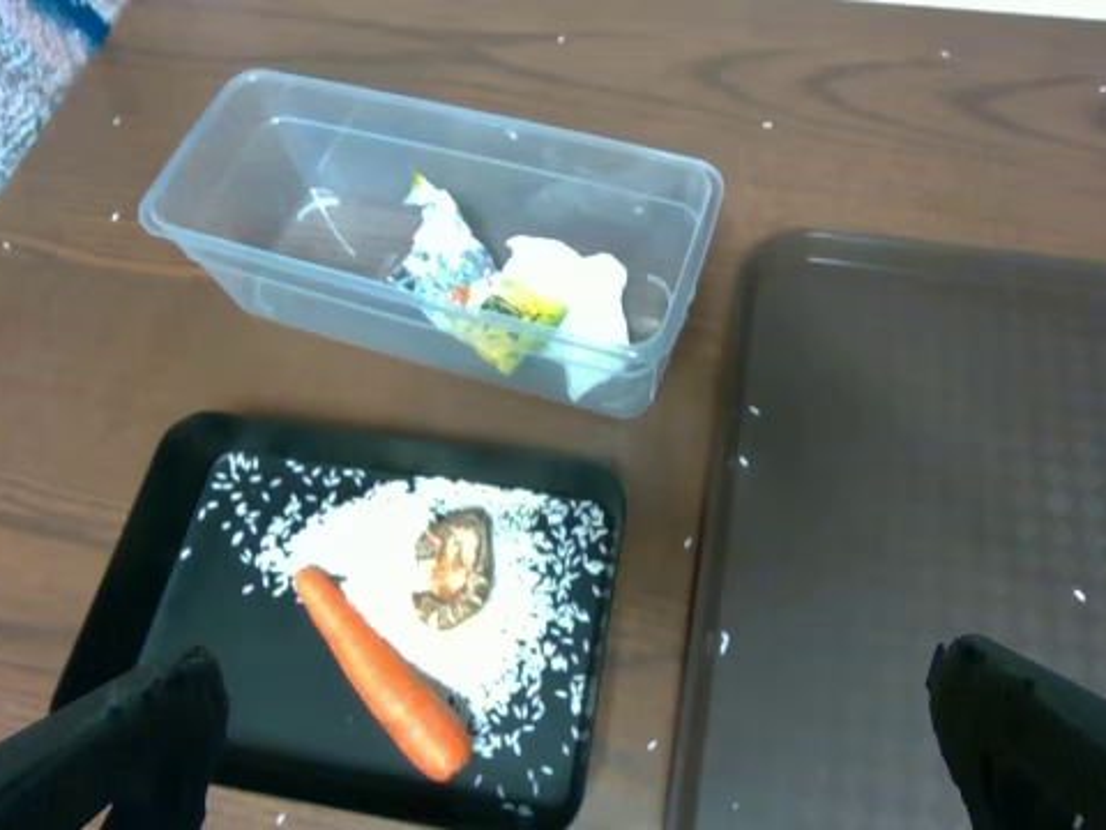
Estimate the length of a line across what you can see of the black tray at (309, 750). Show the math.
True span: about 27.1 cm
Edges: (103, 583), (602, 655)
Span in the image = sqrt((602 - 103)^2 + (655 - 583)^2) = 504 px
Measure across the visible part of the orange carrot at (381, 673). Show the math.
True span: about 13.7 cm
Edges: (299, 571), (458, 769)
Span in the image = sqrt((458 - 299)^2 + (769 - 571)^2) = 254 px
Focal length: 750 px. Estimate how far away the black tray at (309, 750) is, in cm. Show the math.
Distance = focal length * true span / span in the image = 750 * 27.1 / 504 = 40.3 cm
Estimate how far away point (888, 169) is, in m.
0.526
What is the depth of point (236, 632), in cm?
41.2
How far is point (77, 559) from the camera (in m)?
0.439
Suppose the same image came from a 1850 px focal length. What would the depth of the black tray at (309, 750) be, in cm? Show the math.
Distance = focal length * true span / span in the image = 1850 * 27.1 / 504 = 99.5 cm
